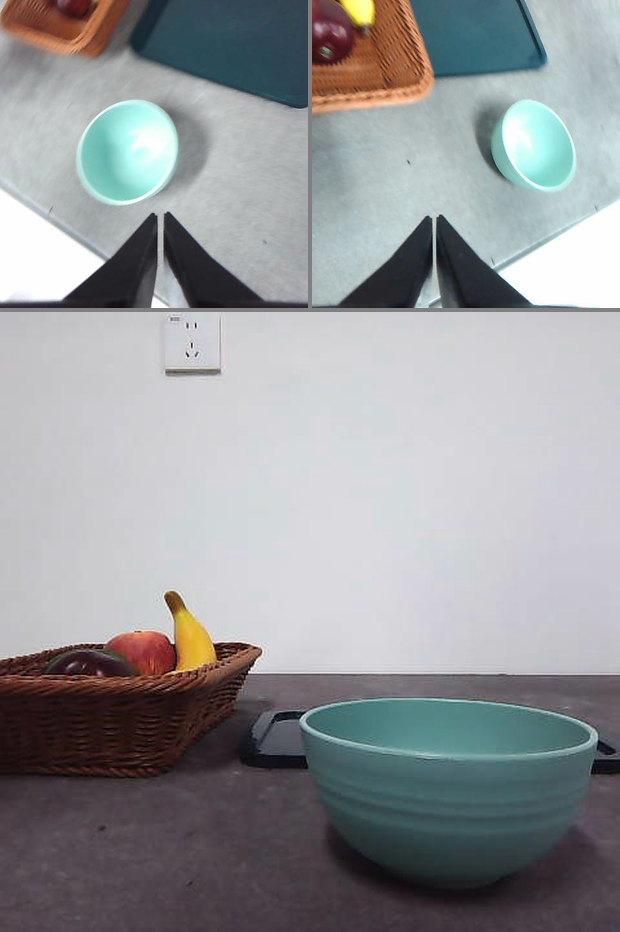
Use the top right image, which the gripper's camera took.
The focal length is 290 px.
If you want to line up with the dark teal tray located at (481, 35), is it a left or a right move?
Right
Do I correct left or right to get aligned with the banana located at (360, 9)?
Left
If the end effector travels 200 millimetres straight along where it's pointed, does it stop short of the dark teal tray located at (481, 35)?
Yes
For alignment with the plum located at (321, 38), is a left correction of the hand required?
Yes
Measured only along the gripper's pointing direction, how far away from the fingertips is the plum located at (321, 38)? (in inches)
7.7 inches
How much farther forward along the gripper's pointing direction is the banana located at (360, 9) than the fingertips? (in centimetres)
25.0 centimetres
